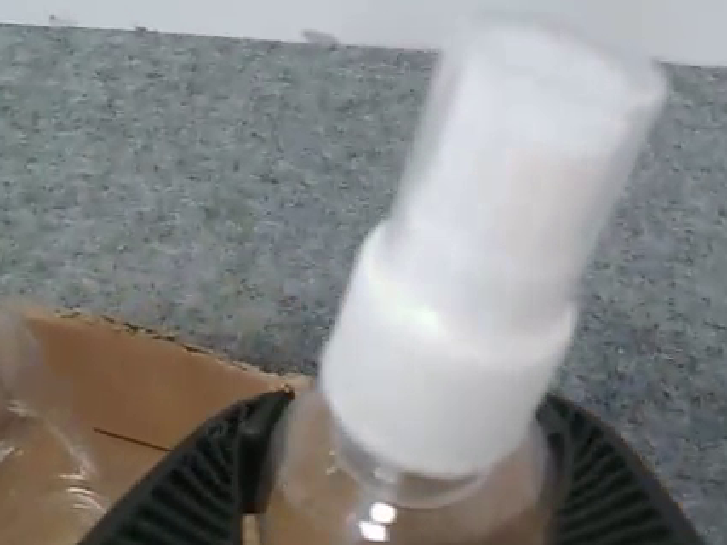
which is nearer, pixel (312, 527) or pixel (698, 261)
Answer: pixel (312, 527)
Of pixel (681, 237) and pixel (530, 499), which is a longer way from the camera?
Answer: pixel (681, 237)
Find the depth of pixel (273, 63). Answer in inches.
Answer: 13 in
